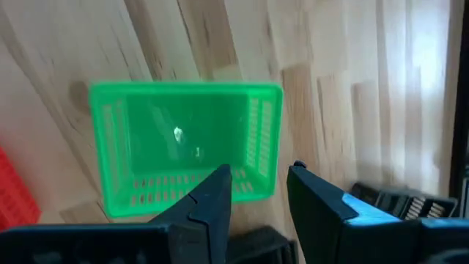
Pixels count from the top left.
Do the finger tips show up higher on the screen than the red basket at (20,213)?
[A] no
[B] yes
B
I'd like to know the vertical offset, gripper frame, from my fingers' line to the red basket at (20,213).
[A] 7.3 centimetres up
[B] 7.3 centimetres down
B
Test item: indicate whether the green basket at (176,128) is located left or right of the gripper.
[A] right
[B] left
B
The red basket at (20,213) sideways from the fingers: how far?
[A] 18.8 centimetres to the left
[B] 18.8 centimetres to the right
A
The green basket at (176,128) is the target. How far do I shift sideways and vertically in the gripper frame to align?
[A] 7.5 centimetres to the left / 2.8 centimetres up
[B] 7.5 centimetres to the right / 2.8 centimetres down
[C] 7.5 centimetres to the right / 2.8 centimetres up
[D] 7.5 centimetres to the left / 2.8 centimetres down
D
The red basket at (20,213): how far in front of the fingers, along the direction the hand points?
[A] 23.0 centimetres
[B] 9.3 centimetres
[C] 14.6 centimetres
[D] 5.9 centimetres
D
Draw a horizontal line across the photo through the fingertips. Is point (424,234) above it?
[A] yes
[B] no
B
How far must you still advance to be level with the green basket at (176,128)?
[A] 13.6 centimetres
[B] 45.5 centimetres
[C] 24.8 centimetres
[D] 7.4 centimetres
A
